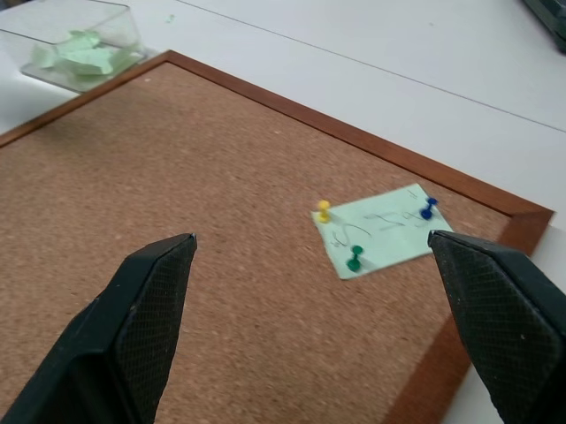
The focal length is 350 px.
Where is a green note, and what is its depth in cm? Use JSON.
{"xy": [384, 224], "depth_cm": 20.8}
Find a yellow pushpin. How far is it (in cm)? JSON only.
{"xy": [323, 205], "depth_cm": 21.2}
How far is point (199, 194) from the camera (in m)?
0.237
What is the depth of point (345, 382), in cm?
15.6
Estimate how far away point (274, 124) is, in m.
0.280
